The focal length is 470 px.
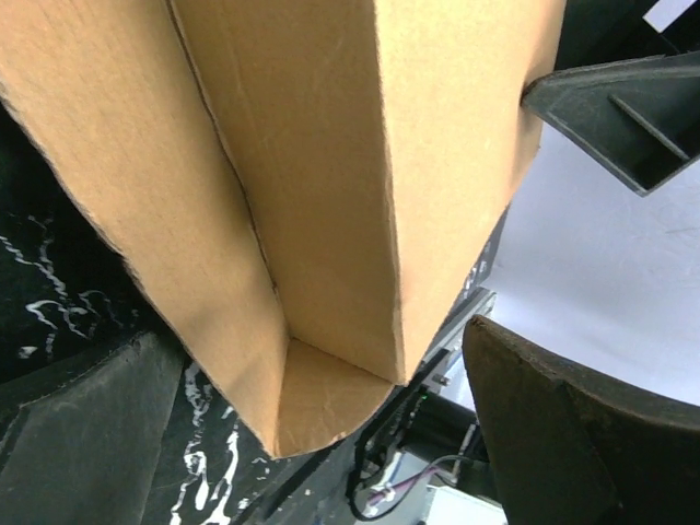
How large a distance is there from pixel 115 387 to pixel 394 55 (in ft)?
0.300

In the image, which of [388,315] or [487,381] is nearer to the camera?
[487,381]

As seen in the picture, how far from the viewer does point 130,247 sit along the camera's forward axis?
109mm

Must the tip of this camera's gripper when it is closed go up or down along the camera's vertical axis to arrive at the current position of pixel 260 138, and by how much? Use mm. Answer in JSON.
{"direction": "up", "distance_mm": 52}

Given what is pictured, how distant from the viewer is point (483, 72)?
154 mm

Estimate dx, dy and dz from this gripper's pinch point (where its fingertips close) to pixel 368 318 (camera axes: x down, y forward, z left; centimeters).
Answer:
(0.0, 1.5, -1.5)

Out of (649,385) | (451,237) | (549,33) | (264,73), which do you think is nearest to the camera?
(264,73)

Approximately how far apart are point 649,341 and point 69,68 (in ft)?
2.256

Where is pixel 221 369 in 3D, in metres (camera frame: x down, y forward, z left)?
(0.034, 0.151, 0.042)

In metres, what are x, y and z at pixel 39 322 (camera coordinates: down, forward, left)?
(0.015, 0.114, 0.078)

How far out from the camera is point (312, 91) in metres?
0.105

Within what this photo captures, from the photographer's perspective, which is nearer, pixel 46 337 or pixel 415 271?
pixel 46 337

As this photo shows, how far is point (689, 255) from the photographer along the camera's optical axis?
1.822 ft

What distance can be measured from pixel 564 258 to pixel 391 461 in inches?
14.21

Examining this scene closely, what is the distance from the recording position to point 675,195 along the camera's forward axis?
54.3cm

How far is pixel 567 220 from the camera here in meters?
0.606

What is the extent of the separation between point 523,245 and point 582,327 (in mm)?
135

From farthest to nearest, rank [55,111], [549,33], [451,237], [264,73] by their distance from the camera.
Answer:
1. [549,33]
2. [451,237]
3. [264,73]
4. [55,111]

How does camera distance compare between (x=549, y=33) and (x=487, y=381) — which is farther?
(x=549, y=33)

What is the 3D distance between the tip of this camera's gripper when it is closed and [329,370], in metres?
0.053

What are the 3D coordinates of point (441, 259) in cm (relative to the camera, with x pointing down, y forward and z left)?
(-0.1, 17.4, -3.3)

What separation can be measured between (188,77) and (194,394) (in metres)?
0.115

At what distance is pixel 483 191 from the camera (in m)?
0.199

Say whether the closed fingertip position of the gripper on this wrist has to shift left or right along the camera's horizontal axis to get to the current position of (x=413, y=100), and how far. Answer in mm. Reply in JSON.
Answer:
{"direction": "right", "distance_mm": 24}

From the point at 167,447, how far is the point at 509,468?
0.404 ft

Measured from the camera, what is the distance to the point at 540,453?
0.317 feet

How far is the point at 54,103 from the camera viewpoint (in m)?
0.085
